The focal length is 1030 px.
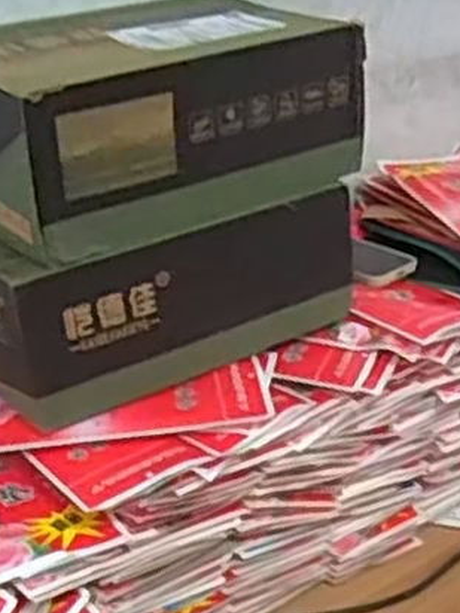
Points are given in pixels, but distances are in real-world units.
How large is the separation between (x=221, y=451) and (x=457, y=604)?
294mm

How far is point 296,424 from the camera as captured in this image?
0.86 m

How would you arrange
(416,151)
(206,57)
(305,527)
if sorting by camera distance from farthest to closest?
(416,151), (305,527), (206,57)

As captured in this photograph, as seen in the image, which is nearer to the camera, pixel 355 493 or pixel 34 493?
pixel 34 493

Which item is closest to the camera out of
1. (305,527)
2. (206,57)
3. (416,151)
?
(206,57)

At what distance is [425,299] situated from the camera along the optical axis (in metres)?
0.99

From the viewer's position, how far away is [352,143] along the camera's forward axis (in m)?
0.92

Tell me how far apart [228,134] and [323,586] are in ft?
1.39

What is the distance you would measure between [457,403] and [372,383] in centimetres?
13.3

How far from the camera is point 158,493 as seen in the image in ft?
2.58

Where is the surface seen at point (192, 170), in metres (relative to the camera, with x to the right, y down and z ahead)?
(-0.027, -0.101, 0.805)

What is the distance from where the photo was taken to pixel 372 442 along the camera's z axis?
3.070 feet

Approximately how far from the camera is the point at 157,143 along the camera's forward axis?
775mm

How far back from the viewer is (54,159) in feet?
2.41

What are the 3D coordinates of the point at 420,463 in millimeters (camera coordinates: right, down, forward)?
(188, 154, 998)

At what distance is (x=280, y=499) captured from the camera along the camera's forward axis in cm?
87.8

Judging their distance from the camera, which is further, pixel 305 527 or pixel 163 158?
pixel 305 527

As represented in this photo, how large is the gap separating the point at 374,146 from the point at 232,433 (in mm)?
524

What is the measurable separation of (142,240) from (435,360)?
30.2cm

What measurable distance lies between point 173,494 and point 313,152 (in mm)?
308

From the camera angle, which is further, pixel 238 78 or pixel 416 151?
pixel 416 151

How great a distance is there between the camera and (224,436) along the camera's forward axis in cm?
82.1

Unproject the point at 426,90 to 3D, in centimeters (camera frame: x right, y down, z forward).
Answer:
(23.4, -25.3, 125.6)
